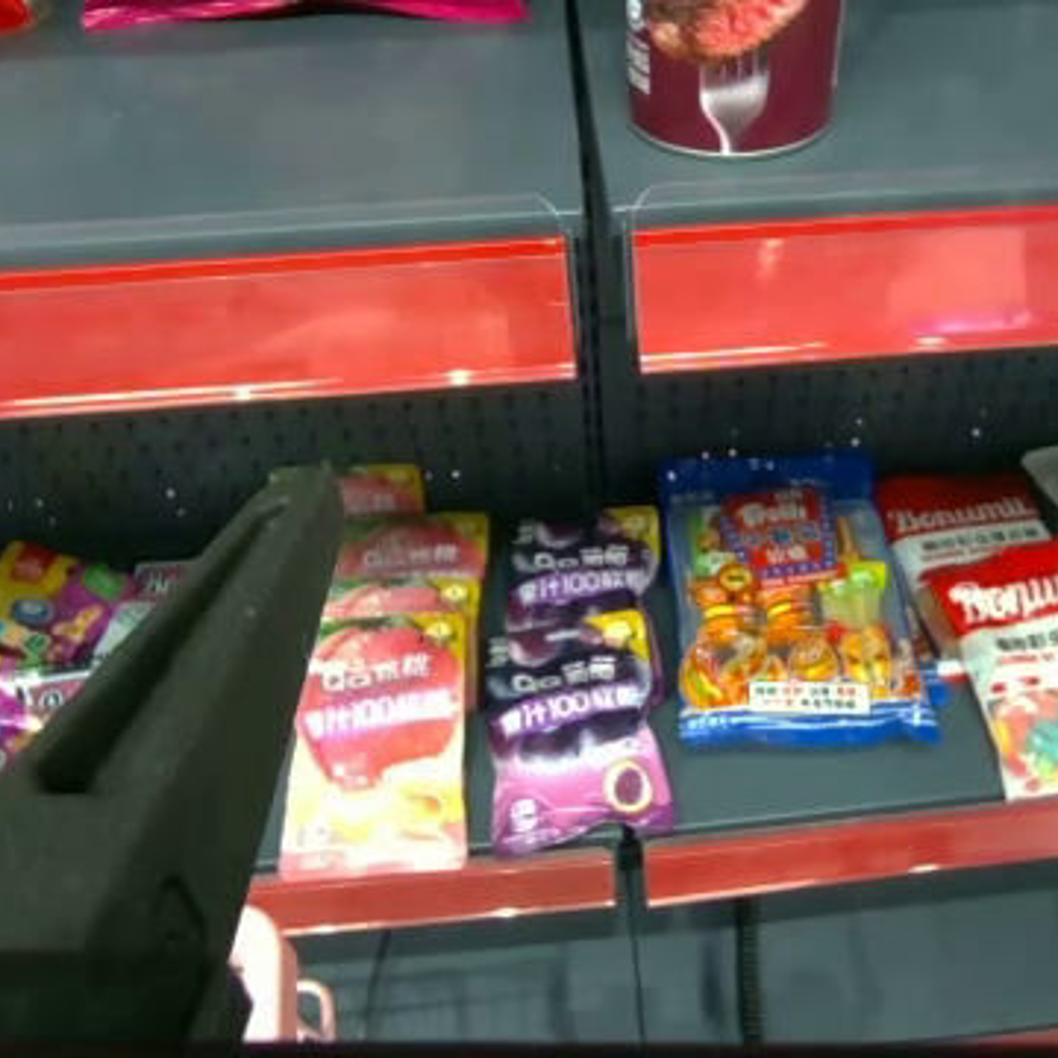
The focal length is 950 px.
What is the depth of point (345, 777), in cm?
57.2
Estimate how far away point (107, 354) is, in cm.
25.8
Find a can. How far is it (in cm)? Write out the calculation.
Pixel: (730, 57)
Edges: (630, 79), (836, 79)
Size in pixels = 836 − 630 = 206 px
Actual size ≈ 6.0 cm
Depth = focal length × actual size / size in pixels = 950 × 6.0 / 206 = 27.7 cm
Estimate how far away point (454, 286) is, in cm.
25.6
